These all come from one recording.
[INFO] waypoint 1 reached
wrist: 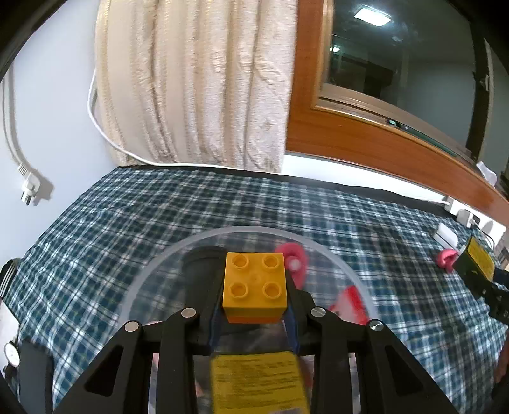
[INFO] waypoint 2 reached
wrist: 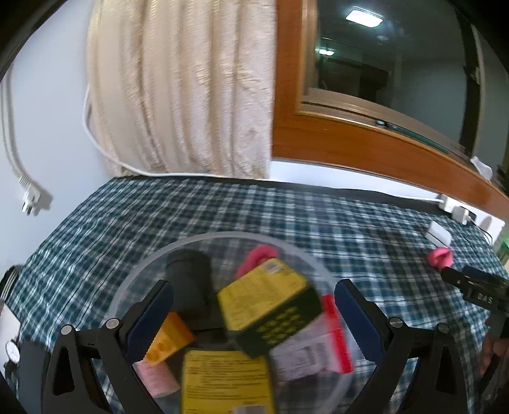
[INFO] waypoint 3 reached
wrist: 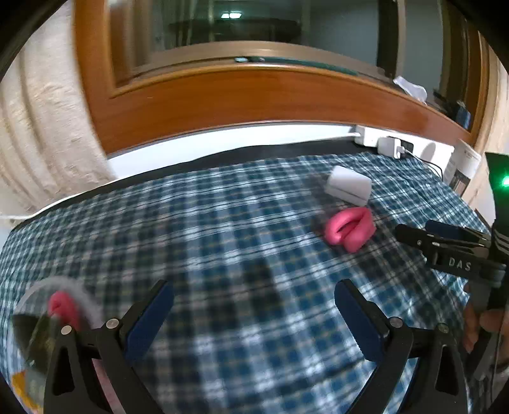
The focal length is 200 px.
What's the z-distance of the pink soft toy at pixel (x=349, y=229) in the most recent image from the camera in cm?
Approx. 18.8 centimeters.
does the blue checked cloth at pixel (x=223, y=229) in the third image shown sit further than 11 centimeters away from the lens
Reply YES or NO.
YES.
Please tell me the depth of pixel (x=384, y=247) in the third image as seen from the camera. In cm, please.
Approx. 19.3 centimeters.
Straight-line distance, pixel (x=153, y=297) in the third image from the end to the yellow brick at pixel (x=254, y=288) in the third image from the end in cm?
Approx. 14.0 centimeters.
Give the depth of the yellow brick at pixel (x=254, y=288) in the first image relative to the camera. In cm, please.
Approx. 9.1 centimeters.
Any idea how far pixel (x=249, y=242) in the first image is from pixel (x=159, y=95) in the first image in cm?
Approx. 33.0 centimeters.
